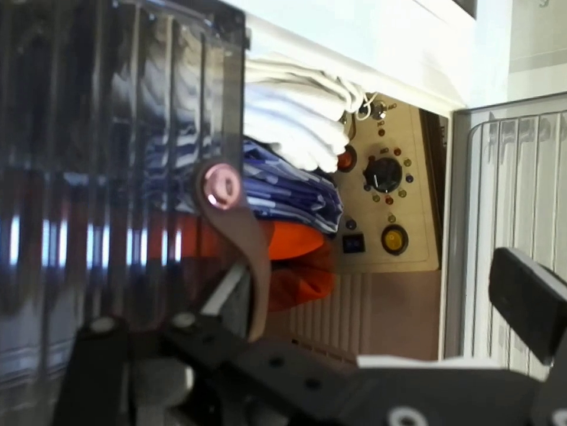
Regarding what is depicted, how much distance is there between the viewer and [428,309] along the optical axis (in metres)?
0.339

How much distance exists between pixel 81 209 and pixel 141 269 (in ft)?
0.090

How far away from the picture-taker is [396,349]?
37.3 cm

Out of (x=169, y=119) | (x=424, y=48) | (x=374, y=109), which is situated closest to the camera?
(x=169, y=119)

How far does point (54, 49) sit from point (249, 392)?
11.3 cm

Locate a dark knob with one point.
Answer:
(384,174)

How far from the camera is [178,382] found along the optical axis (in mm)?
111

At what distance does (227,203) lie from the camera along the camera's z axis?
165 millimetres

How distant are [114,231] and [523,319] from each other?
0.135m

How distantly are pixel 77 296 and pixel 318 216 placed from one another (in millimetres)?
214

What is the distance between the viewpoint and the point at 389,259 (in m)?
0.342

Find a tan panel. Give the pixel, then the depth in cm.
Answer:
(411, 248), 32.7 cm

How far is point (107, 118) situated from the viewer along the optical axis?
141mm

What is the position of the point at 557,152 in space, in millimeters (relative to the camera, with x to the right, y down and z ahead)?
(160, -35, 251)

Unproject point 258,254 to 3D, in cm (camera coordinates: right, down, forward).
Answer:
(-0.9, 1.6, 16.5)

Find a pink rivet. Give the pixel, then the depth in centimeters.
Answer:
(224,186), 16.6 centimeters

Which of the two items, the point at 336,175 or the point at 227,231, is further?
the point at 336,175

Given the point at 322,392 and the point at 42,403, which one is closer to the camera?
the point at 322,392

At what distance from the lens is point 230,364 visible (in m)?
0.100

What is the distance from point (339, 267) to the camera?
37.6 centimetres
